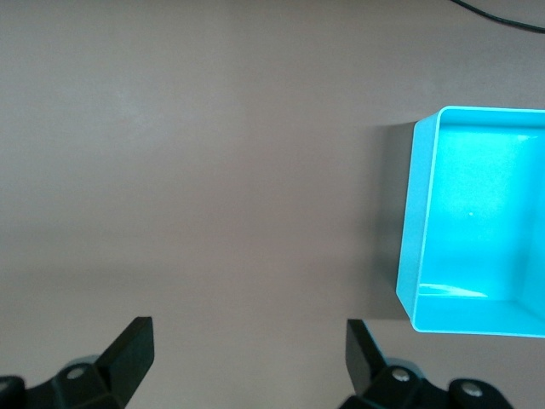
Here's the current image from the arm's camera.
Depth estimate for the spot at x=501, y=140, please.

52.6 centimeters

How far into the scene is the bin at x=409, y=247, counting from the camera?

50.6 centimeters

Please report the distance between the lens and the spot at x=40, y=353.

60.7 centimeters

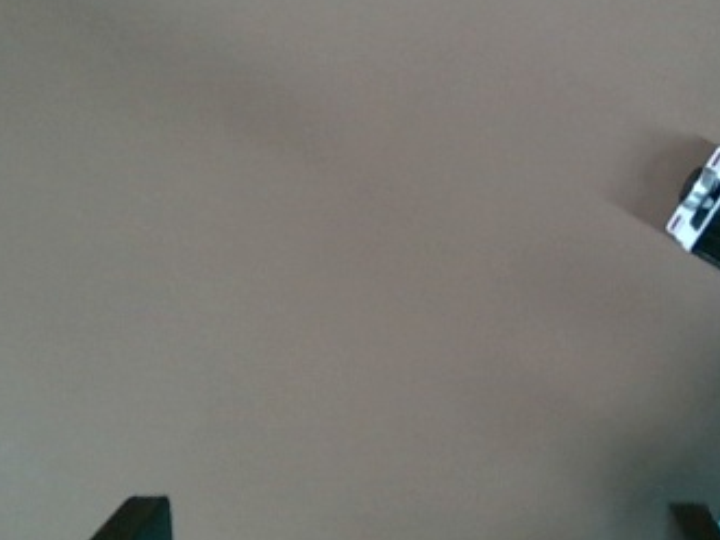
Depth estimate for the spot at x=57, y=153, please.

46.3 centimeters

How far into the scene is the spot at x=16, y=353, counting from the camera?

50.6 centimeters

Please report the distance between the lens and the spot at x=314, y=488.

47.9 centimeters

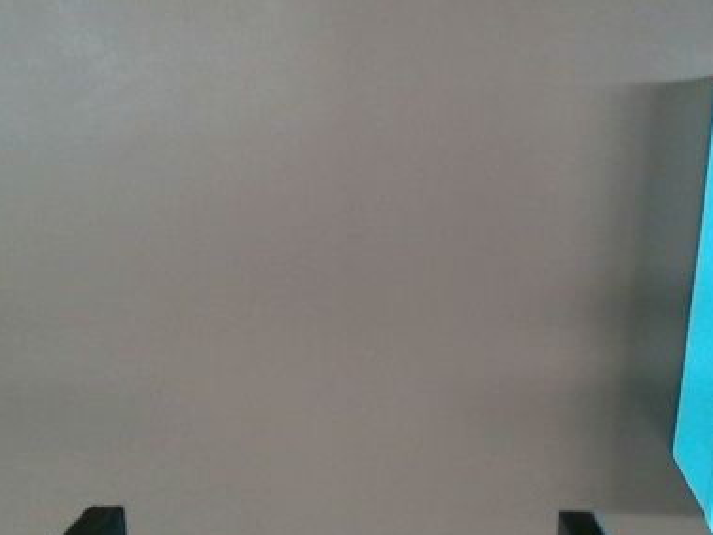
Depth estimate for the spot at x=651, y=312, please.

54.6 centimeters

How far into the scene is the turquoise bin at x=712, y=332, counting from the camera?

48.0 centimeters

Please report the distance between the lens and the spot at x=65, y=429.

59.8 centimeters

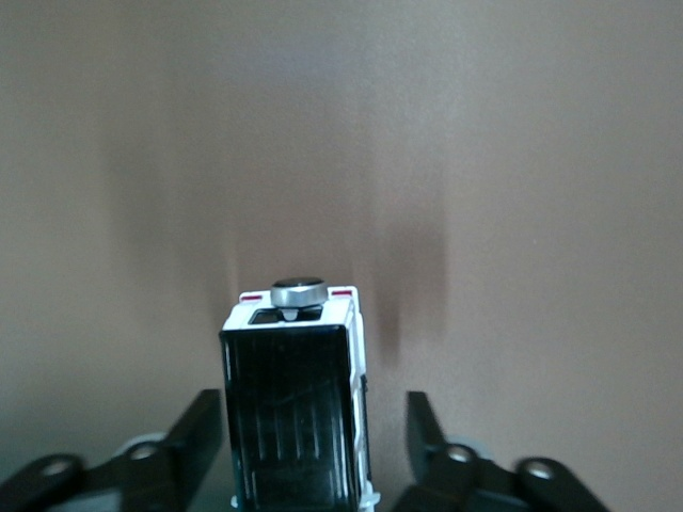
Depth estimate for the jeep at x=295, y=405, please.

13.0 centimeters

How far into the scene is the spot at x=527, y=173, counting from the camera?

17.7 centimeters

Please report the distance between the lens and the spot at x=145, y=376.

19.1 centimeters

